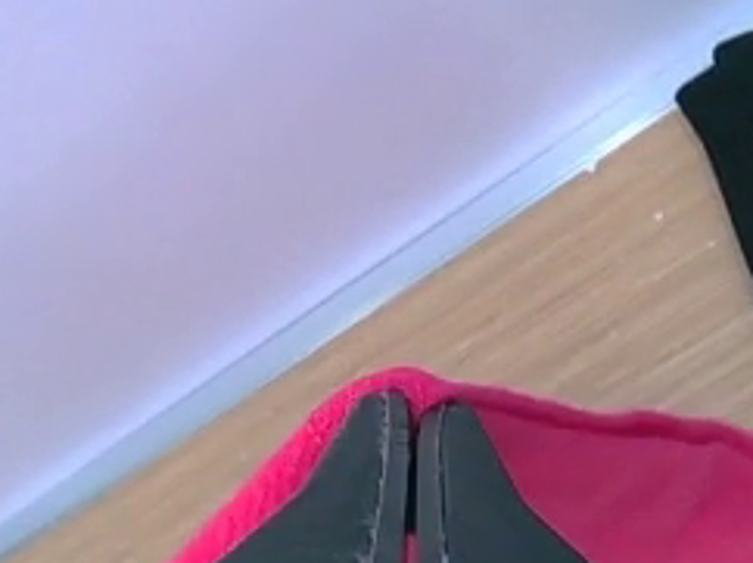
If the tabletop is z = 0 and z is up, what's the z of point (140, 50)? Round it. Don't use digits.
Nine inches.
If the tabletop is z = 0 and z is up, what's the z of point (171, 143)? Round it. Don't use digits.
Seven inches.
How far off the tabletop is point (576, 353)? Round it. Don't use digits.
Zero inches.
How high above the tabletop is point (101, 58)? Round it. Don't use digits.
Ten inches.
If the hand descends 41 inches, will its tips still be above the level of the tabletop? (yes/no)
No.
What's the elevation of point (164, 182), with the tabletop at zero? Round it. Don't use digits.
Six inches.
